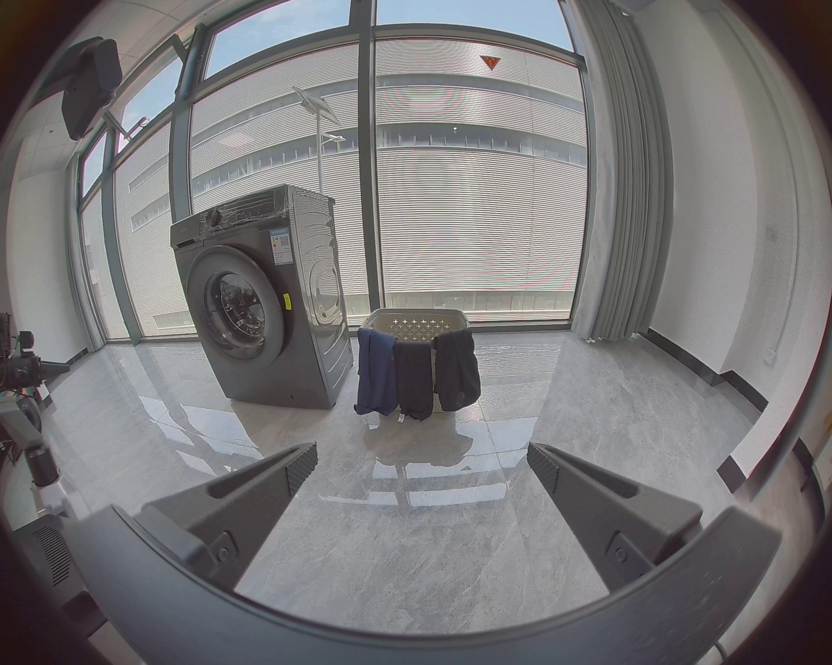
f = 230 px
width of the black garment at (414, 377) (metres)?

Maybe 0.121 m.

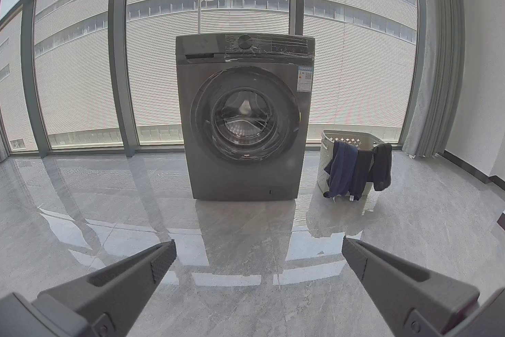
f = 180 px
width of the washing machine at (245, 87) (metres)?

Maybe 0.574 m.

